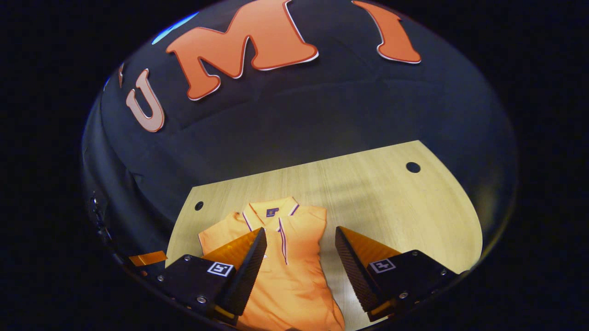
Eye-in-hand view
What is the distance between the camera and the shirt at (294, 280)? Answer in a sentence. The photo places the shirt at (294, 280) at a depth of 9 inches.
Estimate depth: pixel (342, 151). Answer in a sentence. The range from the camera to pixel (342, 151) is 19 inches.
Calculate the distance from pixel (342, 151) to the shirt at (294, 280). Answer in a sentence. The real-world distance between pixel (342, 151) and the shirt at (294, 280) is approximately 18 inches.
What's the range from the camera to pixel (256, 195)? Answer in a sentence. Looking through the camera, pixel (256, 195) is about 19 inches away.
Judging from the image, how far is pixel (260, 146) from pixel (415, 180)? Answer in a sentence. From pixel (260, 146) to pixel (415, 180) it is 20 inches.
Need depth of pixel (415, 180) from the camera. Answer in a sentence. The range from the camera to pixel (415, 180) is 13 inches.
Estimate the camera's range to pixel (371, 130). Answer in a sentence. Looking through the camera, pixel (371, 130) is about 16 inches away.
